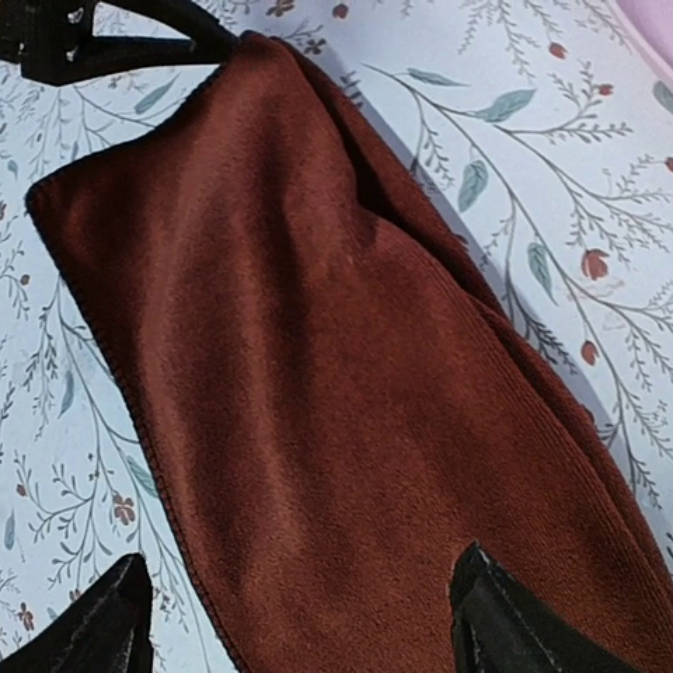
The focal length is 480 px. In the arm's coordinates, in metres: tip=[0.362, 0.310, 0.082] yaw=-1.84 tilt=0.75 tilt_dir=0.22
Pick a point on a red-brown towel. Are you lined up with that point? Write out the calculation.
Red-brown towel: pixel (347, 419)
Going straight down, the gripper lands at: (377, 523)
Gap right in the image ≈ -0.010 m
Gap up in the image ≈ 0.036 m
Image right, in the arm's axes = (cos(yaw), sin(yaw)) = (cos(-1.84), sin(-1.84)) = (-0.266, -0.964)
Image up, in the arm's axes = (-sin(yaw), cos(yaw)) = (0.964, -0.266)
Move = gap right * image right + gap up * image up = -0.010 * (-0.266, -0.964) + 0.036 * (0.964, -0.266) = (0.037, 0.000) m
New position = tip + move = (0.362, 0.310) + (0.037, 0.000) = (0.399, 0.310) m
Distance to move = sqrt(0.037^2 + 0.000^2) = 0.037 m
Lined up (within 0.02 m)? 0.037 >= 0.02, so no
